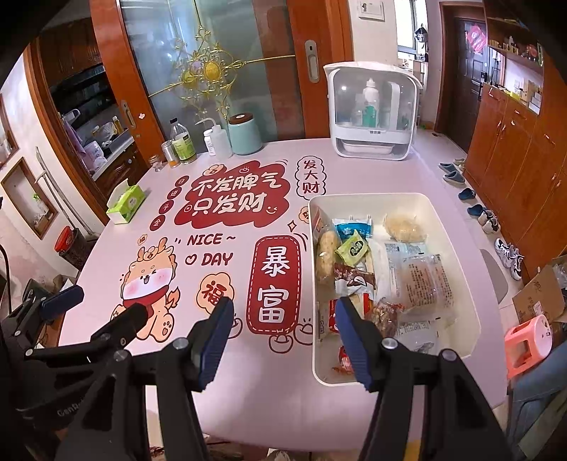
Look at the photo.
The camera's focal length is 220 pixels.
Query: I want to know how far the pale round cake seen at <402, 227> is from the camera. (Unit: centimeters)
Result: 35.9 cm
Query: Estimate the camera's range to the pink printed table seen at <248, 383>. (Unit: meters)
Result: 0.277 m
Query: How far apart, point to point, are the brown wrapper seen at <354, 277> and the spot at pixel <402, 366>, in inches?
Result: 10.4 in
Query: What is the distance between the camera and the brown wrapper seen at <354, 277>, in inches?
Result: 12.6 in
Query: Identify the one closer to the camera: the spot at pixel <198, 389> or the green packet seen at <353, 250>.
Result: the spot at pixel <198, 389>
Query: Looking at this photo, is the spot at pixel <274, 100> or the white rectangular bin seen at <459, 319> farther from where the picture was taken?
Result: the spot at pixel <274, 100>
